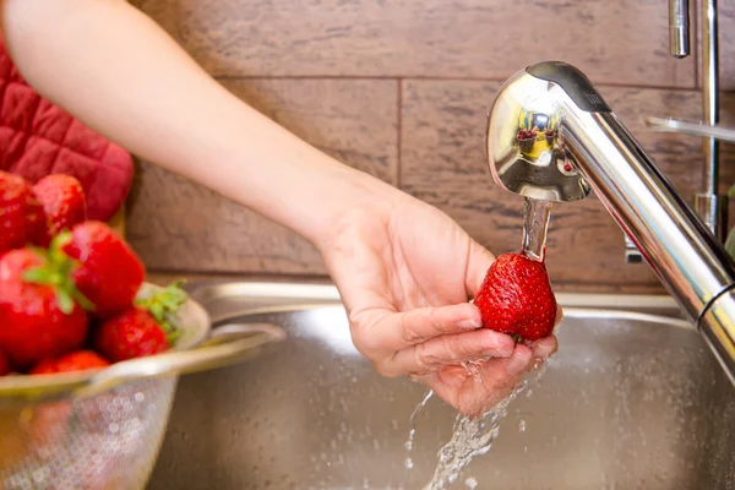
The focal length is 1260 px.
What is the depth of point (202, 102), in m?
0.687
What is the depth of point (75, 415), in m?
0.477
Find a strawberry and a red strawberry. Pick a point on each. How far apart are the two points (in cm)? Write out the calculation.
Strawberry: at (104, 267), depth ≈ 56.6 cm
Red strawberry: at (142, 326), depth ≈ 56.2 cm
Difference in the image plane ≈ 3.1 cm
Depth difference = 56.6 − 56.2 = 0.4 cm
Distance = √(difference in the image plane² + depth difference²) = √(3.1² + 0.4²) = 3.1 cm
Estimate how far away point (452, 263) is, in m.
0.667
